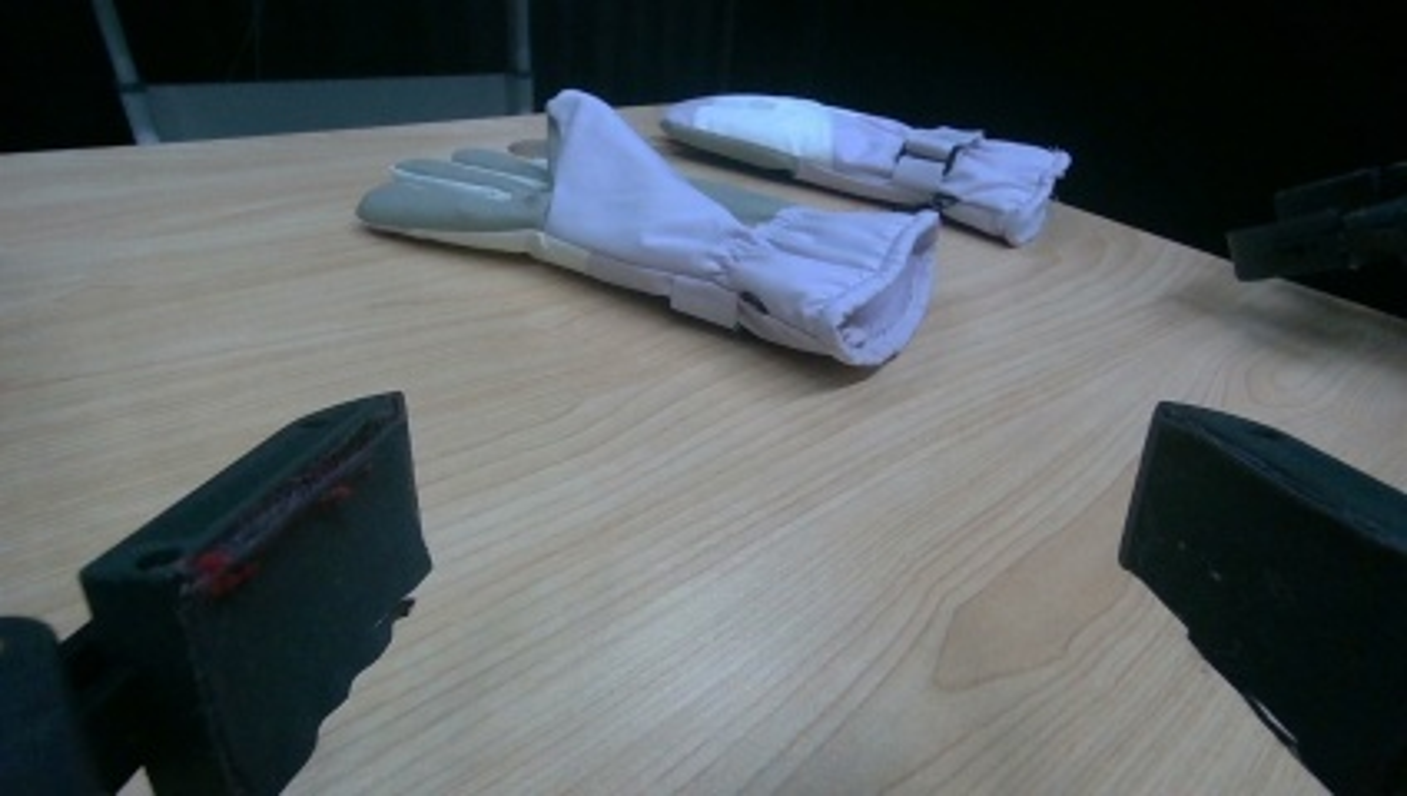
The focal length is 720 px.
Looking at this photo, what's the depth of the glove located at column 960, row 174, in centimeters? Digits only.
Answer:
39.2
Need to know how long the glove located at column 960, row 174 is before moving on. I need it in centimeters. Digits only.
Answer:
23.1
